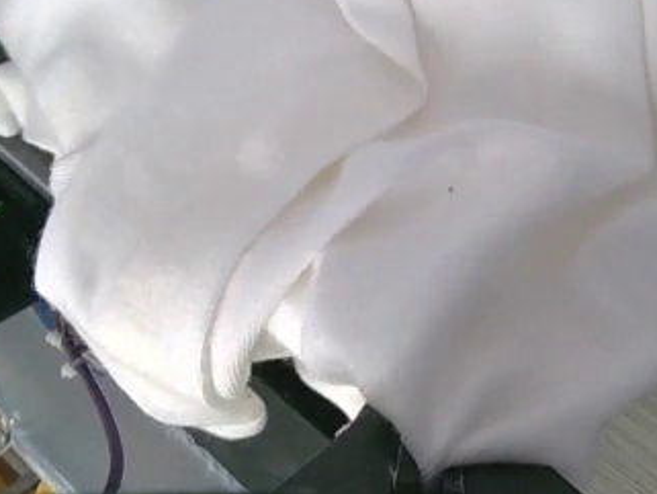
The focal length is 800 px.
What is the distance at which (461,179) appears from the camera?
0.370 feet

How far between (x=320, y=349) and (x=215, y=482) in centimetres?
36.4

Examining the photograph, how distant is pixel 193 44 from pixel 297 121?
2.5cm

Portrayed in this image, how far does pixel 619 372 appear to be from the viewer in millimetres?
105

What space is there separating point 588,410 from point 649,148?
39 millimetres

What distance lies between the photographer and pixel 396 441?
0.10m

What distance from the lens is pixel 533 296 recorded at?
10.5 cm

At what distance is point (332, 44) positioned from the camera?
0.14 metres

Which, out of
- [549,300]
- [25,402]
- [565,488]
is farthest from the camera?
[25,402]

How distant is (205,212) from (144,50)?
0.129ft

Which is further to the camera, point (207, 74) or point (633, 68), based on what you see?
point (207, 74)

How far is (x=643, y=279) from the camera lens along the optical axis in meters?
0.11

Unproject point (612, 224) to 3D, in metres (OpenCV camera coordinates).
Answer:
(0.040, -0.003, 0.109)

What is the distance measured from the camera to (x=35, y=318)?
551 millimetres

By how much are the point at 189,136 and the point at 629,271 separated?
0.244 feet

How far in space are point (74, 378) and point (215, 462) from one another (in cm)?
15.8

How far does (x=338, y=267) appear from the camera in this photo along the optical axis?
4.44 inches

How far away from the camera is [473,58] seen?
12.7 centimetres

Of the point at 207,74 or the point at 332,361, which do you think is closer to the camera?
the point at 332,361

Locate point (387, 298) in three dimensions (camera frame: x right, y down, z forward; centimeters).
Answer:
(0.8, 0.7, 10.6)

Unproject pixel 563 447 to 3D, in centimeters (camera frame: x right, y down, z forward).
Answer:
(3.0, 2.6, 10.0)

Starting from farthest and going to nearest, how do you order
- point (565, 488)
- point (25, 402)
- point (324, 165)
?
point (25, 402)
point (324, 165)
point (565, 488)

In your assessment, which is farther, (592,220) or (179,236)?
(179,236)
